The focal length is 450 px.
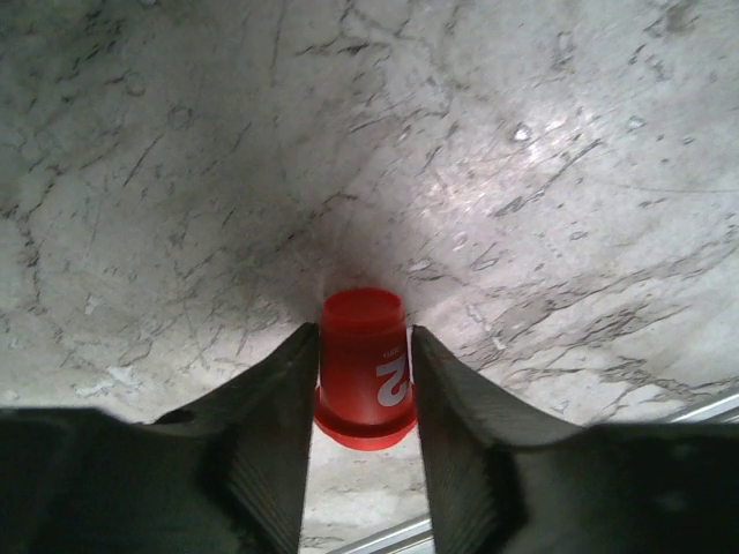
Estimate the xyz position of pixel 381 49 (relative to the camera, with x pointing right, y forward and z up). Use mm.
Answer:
(3, 111, 57)

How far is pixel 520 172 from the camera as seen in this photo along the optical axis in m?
0.132

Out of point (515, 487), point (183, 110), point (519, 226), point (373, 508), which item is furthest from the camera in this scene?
point (373, 508)

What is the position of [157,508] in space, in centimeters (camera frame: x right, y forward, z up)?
(-2.1, 4.4, -2.3)

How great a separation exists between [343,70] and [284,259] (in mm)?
57

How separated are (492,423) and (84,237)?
123mm

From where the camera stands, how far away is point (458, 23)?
0.110 meters

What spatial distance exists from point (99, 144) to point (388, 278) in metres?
0.090

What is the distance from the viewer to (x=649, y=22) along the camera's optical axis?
11.3 centimetres

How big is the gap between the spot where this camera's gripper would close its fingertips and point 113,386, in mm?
90

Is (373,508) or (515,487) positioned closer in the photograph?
(515,487)

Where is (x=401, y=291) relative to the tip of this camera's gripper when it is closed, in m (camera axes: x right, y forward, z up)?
(0.017, 0.001, 0.014)

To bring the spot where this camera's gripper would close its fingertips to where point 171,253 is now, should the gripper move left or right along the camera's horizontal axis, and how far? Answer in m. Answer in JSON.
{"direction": "left", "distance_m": 0.053}

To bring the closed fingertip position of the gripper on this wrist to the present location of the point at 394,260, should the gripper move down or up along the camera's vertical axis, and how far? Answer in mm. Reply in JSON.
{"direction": "up", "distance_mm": 24}

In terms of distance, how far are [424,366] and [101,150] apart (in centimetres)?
10.1

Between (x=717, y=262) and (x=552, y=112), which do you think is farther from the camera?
(x=717, y=262)

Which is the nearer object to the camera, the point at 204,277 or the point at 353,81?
the point at 353,81

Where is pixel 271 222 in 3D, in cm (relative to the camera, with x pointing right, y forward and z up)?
(-2.9, 13.4, 1.7)

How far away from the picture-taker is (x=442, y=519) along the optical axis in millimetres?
88

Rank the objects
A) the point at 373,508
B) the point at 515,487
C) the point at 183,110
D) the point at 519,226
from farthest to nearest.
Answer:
the point at 373,508
the point at 519,226
the point at 183,110
the point at 515,487

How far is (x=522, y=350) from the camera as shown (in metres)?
0.170

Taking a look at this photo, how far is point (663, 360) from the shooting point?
18.0 cm

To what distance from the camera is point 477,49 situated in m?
0.113

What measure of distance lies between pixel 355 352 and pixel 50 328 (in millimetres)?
102

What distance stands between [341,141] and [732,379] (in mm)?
193

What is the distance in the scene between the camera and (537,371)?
6.96 inches

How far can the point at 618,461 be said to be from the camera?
33 millimetres
